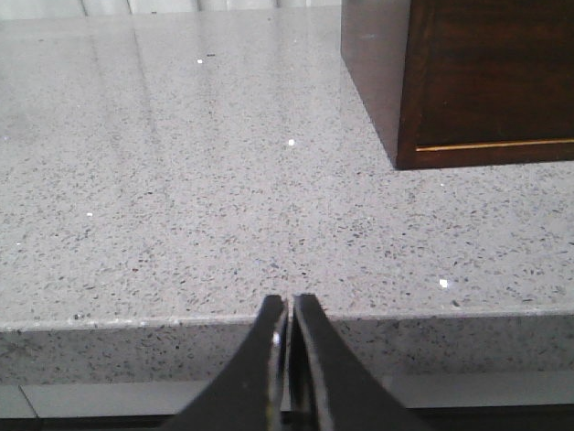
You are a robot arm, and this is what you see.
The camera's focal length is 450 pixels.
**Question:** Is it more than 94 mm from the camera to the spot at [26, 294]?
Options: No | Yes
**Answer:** Yes

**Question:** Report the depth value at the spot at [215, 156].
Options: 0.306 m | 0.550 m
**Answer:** 0.306 m

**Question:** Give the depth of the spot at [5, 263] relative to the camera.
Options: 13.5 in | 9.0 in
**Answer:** 9.0 in

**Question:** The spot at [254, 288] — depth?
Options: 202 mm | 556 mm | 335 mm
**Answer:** 202 mm

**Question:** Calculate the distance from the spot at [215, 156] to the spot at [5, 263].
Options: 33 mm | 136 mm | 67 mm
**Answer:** 136 mm

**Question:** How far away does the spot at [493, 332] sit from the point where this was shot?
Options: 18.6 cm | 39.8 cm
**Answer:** 18.6 cm

